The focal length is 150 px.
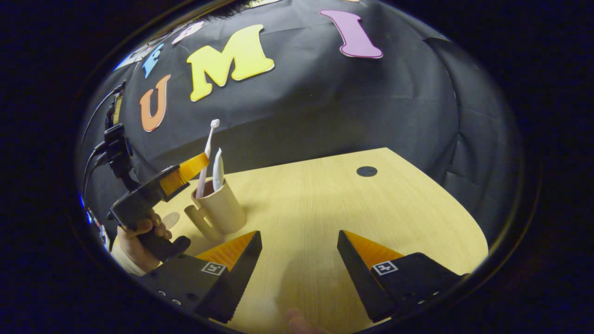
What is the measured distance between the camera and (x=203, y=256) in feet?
0.260

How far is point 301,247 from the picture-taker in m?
0.201

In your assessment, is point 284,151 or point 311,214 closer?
point 311,214

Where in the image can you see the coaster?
(171, 219)

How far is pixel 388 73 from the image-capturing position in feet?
1.071

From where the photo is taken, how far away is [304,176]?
41.3cm

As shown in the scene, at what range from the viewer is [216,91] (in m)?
0.396

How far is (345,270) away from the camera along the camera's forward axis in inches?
5.79

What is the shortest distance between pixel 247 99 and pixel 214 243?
0.452 meters

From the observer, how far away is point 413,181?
0.275 meters

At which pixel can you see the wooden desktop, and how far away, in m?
(325, 208), 0.278 m

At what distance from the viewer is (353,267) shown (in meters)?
0.087

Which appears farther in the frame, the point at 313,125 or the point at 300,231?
the point at 313,125

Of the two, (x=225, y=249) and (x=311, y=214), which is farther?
(x=311, y=214)

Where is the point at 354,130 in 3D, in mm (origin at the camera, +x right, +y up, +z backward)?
(186, 149, -448)

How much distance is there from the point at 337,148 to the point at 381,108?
22.5 centimetres

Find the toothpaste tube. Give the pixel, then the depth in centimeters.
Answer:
[217, 163], 21.5 centimeters

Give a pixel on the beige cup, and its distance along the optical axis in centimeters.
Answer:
(222, 212), 23.0 centimeters

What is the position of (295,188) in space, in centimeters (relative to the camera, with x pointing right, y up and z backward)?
(-0.5, -5.0, -36.6)

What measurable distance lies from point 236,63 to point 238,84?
0.096 meters

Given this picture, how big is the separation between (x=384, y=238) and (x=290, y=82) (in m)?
0.481
